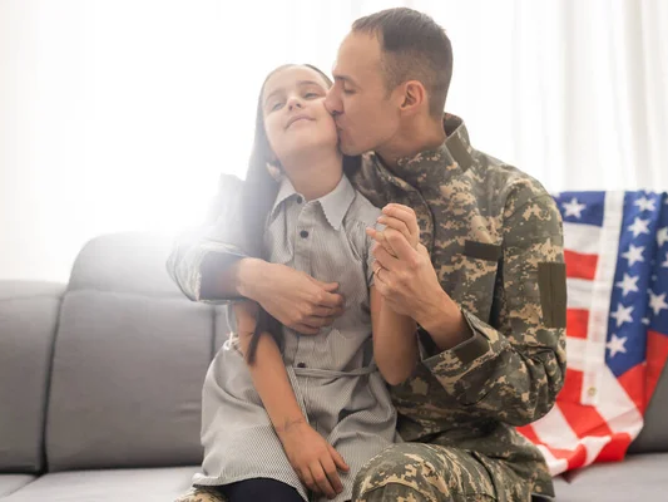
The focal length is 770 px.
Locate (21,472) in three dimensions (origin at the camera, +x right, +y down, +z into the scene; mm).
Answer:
(-743, 527, 1823)

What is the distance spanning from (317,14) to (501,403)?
5.65 ft

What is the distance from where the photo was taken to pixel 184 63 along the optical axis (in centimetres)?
250

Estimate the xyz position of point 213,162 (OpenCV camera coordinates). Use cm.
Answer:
(-39, -28, 247)

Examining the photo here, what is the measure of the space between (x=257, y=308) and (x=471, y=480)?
45 cm

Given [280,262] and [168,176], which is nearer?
[280,262]

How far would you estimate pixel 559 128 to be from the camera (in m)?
2.57

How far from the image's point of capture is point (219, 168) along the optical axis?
8.12 ft

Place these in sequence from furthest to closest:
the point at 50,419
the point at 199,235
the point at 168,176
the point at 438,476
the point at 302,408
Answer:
the point at 168,176 → the point at 50,419 → the point at 199,235 → the point at 302,408 → the point at 438,476

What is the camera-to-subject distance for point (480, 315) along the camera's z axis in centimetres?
131

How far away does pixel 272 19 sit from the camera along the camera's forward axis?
8.34ft

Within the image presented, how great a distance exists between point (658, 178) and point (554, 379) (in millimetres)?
1547

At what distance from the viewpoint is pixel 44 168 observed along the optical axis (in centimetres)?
250

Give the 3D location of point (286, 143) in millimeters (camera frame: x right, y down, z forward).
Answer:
(-81, -181, 1302)

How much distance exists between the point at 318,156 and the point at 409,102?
7.1 inches

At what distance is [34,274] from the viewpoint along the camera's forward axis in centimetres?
250

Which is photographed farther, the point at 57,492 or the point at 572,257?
the point at 572,257

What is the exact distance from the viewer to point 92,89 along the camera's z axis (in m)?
2.51

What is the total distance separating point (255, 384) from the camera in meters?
1.25

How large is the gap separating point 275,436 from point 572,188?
168 cm

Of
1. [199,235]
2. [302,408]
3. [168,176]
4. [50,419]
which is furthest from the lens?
[168,176]

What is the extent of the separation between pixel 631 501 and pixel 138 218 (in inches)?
65.8

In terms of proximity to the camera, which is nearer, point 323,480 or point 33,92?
point 323,480
